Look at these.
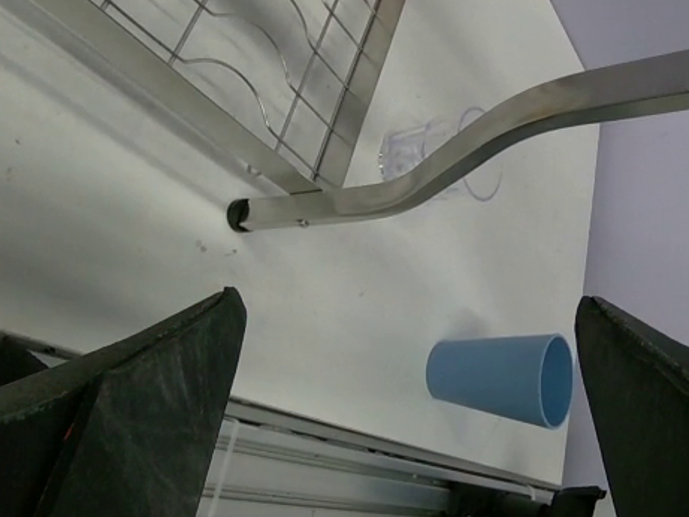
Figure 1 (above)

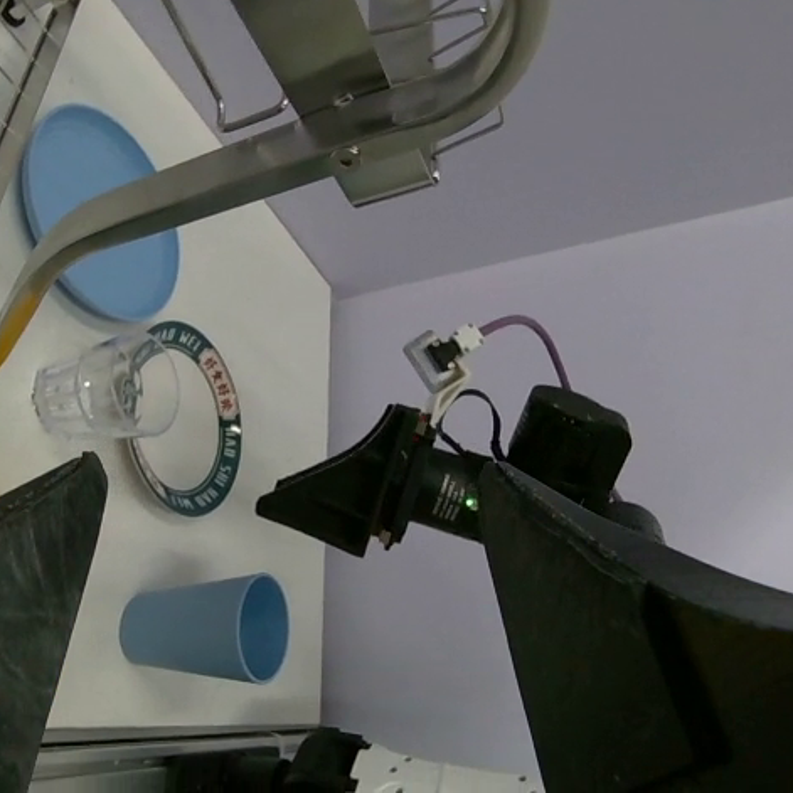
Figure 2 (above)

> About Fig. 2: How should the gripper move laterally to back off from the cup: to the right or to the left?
right
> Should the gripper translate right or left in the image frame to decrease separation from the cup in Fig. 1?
right
